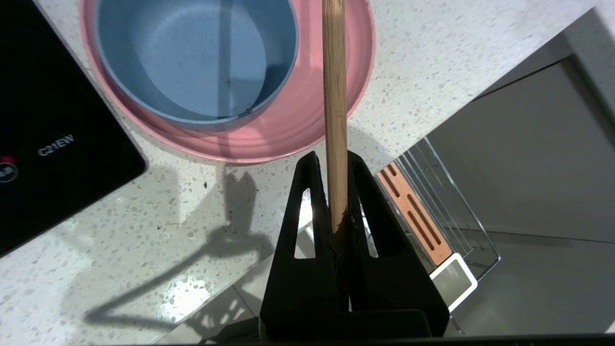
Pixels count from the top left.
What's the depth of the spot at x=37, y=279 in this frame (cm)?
20.0 cm.
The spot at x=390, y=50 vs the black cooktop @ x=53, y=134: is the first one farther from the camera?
Yes.
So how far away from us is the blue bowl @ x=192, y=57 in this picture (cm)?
22.9 cm.
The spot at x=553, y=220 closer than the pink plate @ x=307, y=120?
No.
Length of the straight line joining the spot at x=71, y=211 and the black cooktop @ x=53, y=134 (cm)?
5.2 cm.
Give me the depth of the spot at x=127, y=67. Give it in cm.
20.2 cm.
